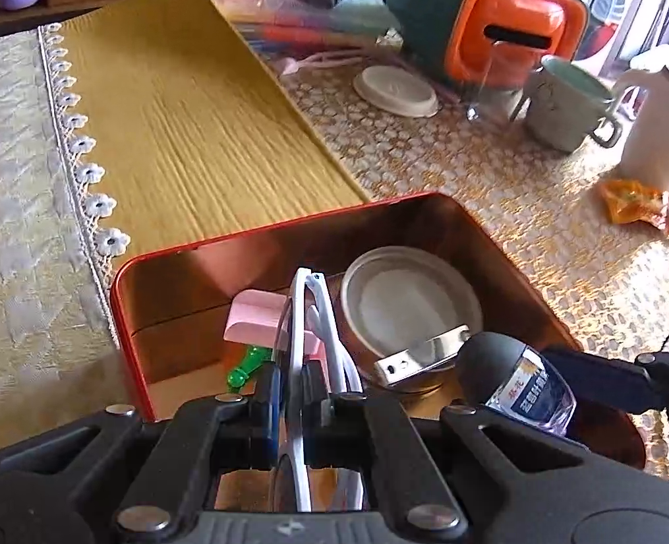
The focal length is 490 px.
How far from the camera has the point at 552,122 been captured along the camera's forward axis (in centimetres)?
44.1

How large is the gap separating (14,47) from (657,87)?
663 millimetres

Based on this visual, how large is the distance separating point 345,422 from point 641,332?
12.44 inches

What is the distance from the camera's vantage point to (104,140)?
12.70 inches

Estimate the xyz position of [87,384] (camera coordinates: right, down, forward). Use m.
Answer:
(-0.115, 0.054, 0.208)

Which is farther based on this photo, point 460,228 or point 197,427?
point 460,228

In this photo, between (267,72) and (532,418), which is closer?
(532,418)

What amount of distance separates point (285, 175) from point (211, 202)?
0.06 m

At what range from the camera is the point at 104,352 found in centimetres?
22.1

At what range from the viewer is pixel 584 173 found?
0.45 metres

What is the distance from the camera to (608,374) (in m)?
0.16

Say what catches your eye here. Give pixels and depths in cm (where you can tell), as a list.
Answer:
- pink block (255, 320)
- red tin box (136, 317)
- bottle (519, 383): 17.2 cm

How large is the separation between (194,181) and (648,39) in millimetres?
2676

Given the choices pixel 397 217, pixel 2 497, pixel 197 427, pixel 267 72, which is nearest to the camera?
pixel 2 497

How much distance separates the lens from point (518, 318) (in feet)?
0.79

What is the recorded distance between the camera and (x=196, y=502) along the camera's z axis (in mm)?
63

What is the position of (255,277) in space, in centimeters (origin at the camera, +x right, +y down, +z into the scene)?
(-3.8, 0.3, 23.8)

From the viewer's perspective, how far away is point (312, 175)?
342mm
